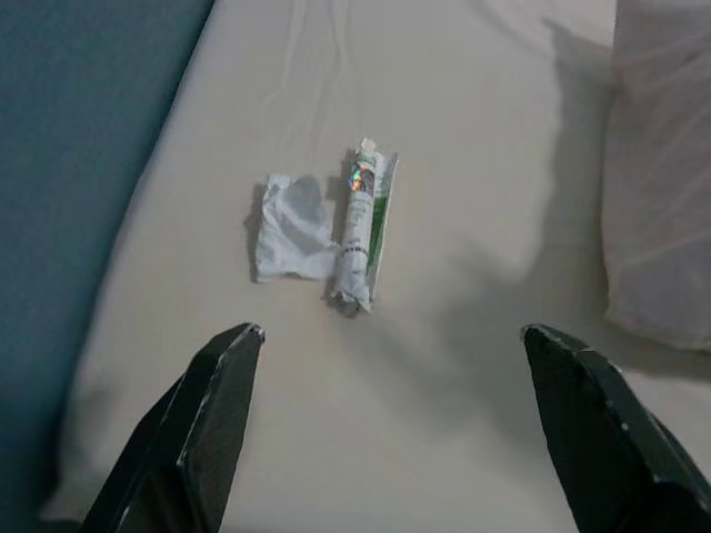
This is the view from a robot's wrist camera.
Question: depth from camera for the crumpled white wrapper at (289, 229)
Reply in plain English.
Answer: From the viewpoint of this photo, the crumpled white wrapper at (289, 229) is 32.7 cm away.

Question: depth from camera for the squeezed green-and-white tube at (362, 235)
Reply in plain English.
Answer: From the viewpoint of this photo, the squeezed green-and-white tube at (362, 235) is 32.8 cm away.

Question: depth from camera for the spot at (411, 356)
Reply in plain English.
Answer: From the viewpoint of this photo, the spot at (411, 356) is 28.3 cm away.

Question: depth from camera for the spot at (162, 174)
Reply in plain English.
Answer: From the viewpoint of this photo, the spot at (162, 174) is 34.6 cm away.

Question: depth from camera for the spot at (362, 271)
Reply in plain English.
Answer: From the viewpoint of this photo, the spot at (362, 271) is 31.0 cm away.

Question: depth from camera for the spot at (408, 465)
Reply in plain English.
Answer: From the viewpoint of this photo, the spot at (408, 465) is 25.0 cm away.

